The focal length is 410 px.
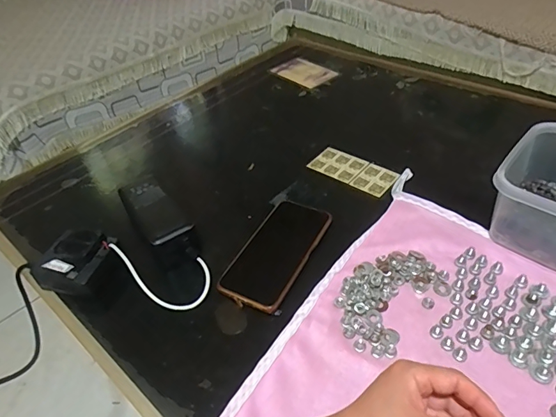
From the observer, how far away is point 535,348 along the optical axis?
0.388 meters

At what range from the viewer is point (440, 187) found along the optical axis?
57.2 cm

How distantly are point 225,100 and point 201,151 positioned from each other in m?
0.166

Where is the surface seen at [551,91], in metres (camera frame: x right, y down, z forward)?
(0.700, -0.299, 1.060)

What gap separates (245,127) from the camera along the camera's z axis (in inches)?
27.98

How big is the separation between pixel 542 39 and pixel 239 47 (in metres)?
0.952

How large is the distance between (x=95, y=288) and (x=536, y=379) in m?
0.455

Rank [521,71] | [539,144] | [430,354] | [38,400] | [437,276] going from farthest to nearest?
[521,71], [38,400], [539,144], [437,276], [430,354]

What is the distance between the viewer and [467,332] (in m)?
0.403

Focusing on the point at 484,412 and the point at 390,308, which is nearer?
the point at 484,412

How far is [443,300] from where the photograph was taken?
1.432ft

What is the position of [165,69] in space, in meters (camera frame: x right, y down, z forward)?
(-0.364, -0.449, 1.336)

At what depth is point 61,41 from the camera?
1.184m

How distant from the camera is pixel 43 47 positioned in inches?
44.25

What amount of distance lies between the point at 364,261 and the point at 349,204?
10.0cm

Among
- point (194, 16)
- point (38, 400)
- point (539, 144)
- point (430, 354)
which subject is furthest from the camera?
point (194, 16)

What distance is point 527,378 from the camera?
14.65 inches

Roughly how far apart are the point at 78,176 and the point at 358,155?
43.4 cm

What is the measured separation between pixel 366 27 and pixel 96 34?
0.837m

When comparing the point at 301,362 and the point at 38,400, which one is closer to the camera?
the point at 301,362

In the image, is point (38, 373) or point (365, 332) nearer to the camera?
point (365, 332)

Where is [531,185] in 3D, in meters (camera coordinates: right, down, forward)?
(0.326, -0.030, 0.532)

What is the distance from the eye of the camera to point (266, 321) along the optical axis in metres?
0.437
